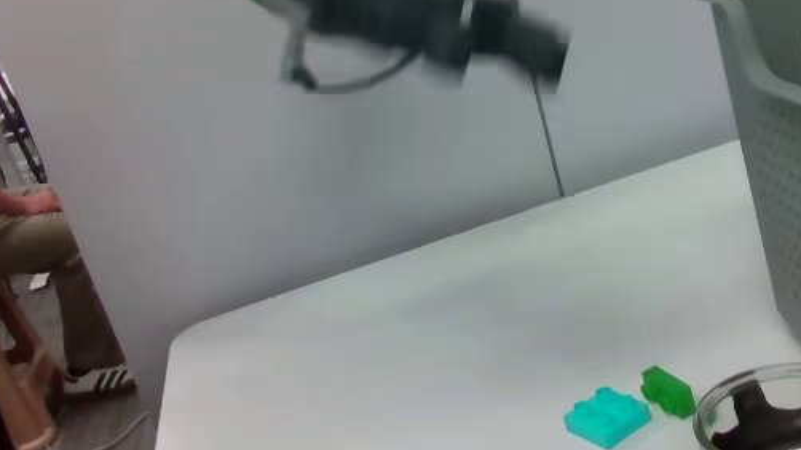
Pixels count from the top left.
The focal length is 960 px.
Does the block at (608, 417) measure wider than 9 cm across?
No
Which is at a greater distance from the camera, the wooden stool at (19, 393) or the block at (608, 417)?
The wooden stool
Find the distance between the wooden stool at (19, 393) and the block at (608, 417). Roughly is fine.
239 cm
